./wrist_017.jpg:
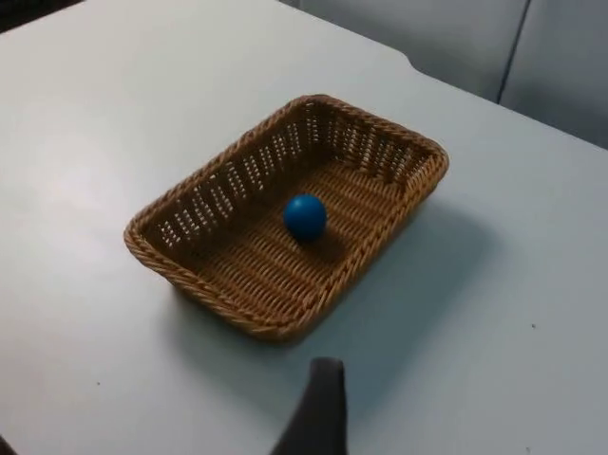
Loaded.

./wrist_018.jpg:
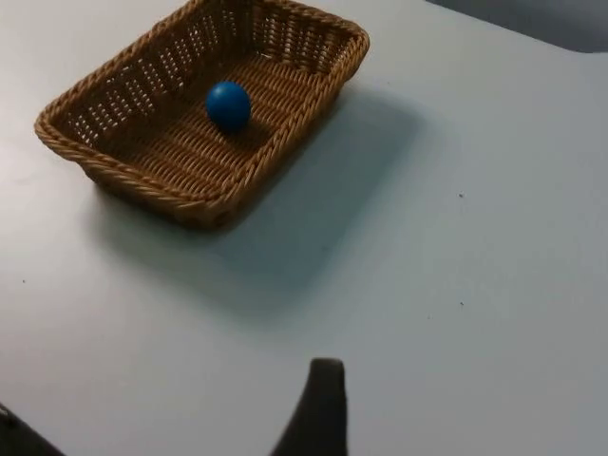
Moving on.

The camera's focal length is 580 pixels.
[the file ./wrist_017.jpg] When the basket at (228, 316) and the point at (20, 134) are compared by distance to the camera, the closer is the basket at (228, 316).
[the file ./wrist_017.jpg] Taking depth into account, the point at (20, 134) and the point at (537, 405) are 64.0cm apart.
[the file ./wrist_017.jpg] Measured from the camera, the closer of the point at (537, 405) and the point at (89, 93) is the point at (537, 405).
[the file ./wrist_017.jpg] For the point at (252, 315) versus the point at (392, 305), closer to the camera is the point at (252, 315).
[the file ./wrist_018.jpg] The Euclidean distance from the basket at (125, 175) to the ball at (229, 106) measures 13.8cm.
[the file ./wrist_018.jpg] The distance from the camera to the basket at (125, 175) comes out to 45.3cm.
